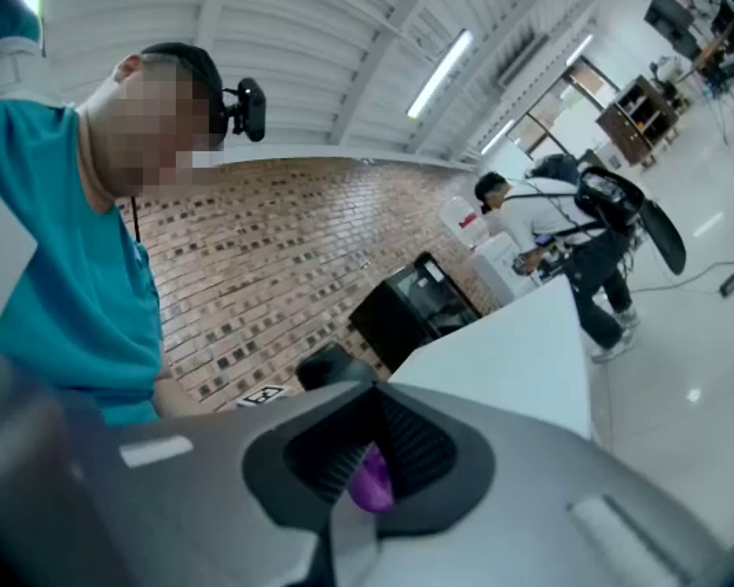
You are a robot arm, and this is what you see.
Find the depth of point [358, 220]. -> around 151.3 cm
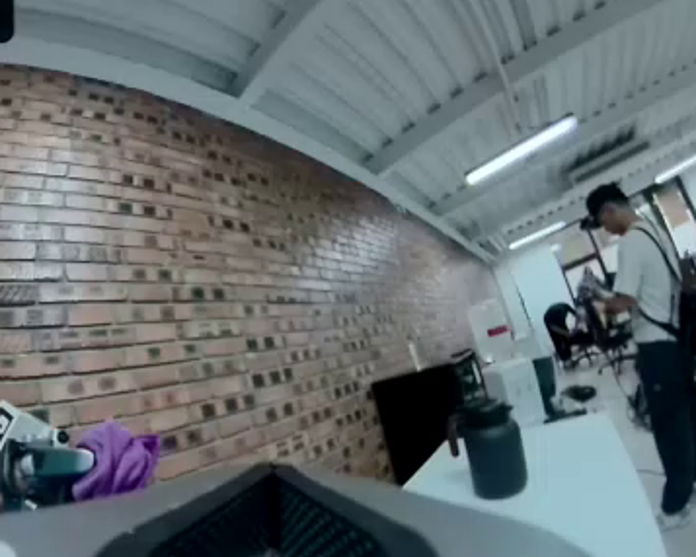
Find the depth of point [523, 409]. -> around 177.7 cm
